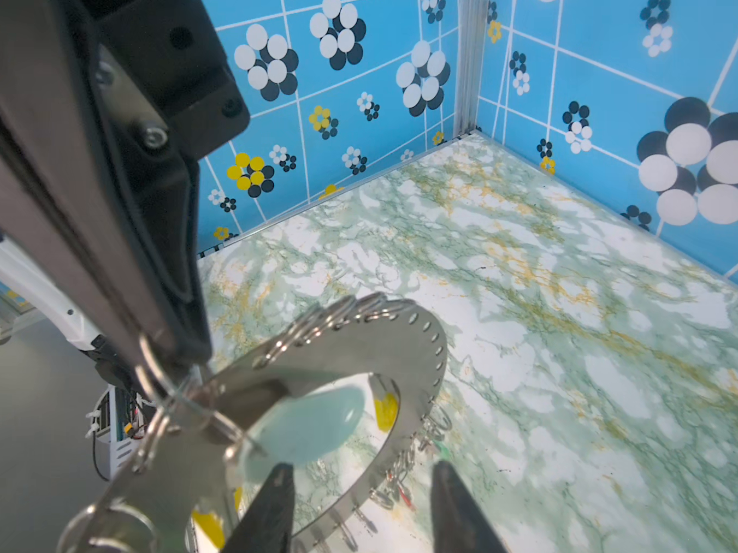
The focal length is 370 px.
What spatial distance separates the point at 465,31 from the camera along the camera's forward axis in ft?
2.541

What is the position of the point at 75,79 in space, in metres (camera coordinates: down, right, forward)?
(-0.037, -0.059, 0.071)

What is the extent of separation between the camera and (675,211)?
590 millimetres

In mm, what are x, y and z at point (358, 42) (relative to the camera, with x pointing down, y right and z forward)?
(-418, -21, 693)

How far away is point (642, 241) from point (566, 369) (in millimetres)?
275

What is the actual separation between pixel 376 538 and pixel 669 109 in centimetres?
66.8

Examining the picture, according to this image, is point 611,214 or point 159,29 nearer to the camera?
point 159,29

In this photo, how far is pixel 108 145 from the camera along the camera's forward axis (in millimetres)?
76

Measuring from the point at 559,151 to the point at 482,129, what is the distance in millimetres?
212

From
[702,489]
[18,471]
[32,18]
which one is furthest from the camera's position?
[18,471]

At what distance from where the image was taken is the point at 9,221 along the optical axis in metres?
0.069

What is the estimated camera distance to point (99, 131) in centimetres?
7.4

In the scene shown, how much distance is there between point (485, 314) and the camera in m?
0.546

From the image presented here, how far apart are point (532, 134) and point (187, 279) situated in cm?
83.3

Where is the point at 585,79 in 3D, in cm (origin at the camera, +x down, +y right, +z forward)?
(-31.7, 36.9, 63.4)

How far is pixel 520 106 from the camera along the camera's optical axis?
771 millimetres

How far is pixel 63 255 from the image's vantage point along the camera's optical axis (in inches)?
2.77

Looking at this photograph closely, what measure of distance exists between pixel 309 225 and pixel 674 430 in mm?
605

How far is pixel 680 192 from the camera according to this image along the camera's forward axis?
1.883ft

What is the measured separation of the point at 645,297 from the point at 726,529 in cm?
26.8

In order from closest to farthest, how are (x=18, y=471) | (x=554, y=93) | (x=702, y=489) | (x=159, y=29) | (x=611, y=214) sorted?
(x=159, y=29), (x=702, y=489), (x=18, y=471), (x=611, y=214), (x=554, y=93)

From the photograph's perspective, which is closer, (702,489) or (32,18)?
(32,18)

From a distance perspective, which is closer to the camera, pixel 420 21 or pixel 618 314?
pixel 618 314
